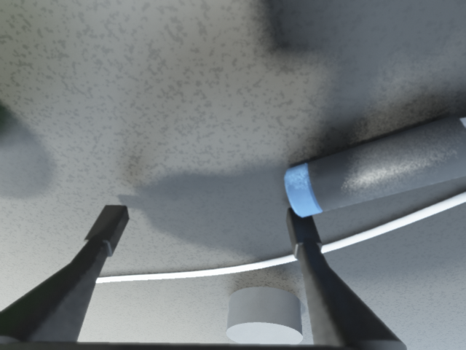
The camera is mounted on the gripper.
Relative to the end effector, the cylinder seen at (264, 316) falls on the right.
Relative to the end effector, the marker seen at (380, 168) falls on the right.
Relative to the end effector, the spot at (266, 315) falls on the right.
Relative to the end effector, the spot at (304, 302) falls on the right.
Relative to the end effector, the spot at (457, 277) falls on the right.
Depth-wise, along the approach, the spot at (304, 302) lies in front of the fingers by 3 cm.
